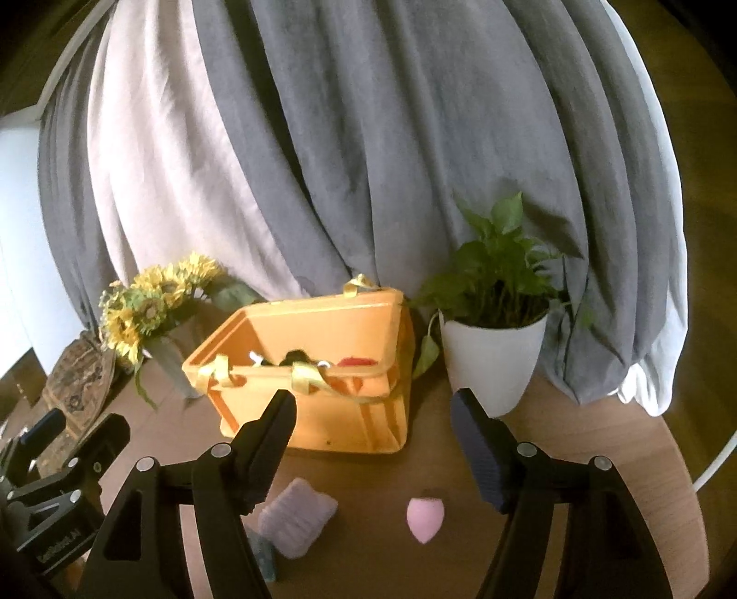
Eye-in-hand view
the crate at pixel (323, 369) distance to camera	27.0 cm
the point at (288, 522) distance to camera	22.1 cm
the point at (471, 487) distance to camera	26.7 cm
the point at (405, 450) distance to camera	33.4 cm
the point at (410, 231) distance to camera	37.5 cm
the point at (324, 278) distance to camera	48.3 cm
